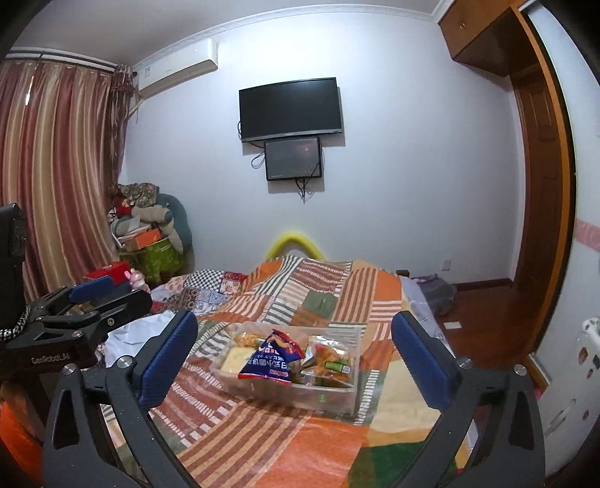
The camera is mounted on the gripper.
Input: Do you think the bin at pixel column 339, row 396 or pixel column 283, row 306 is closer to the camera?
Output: the bin at pixel column 339, row 396
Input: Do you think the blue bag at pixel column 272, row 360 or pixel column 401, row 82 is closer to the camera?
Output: the blue bag at pixel column 272, row 360
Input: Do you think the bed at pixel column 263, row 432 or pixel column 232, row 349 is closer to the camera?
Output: the bed at pixel column 263, row 432
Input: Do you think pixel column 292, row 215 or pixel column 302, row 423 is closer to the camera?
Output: pixel column 302, row 423
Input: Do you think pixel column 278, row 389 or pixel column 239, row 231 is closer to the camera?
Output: pixel column 278, row 389
